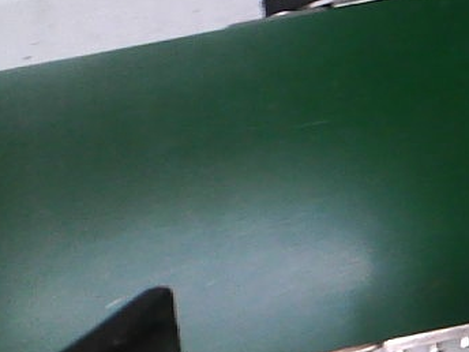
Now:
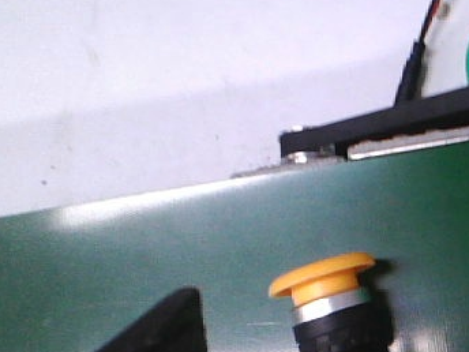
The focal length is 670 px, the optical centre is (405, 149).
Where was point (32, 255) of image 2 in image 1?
[39, 98]
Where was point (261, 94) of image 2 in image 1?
out of view
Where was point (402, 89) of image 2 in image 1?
out of view
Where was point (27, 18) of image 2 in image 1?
out of view
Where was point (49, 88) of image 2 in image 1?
out of view
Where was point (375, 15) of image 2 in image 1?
out of view
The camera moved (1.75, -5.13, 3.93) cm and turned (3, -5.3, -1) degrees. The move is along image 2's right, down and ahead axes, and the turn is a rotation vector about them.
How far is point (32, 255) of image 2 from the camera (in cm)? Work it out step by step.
Match in image 1: (39, 98)
Lens distortion: small
Corrected for the turn = (39, 98) rotated by (-3, 5.3, 1) degrees = (117, 129)
Parallax in y = 129 - 255 = -126 px
Pixels from centre = 129 - 149 = -20 px
Depth = (focal length * move down - pixels from centre * move ahead) / parallax = (670 * (-5.13) - (-20) * 3.93) / (-126) = (-3437.1 - (-78.6)) / (-126) = -3358.5 / (-126) = 26.7 cm
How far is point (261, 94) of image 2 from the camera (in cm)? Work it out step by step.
Match in image 1: out of view, so can't triangulate
Depth by eye ~ 34.9 cm
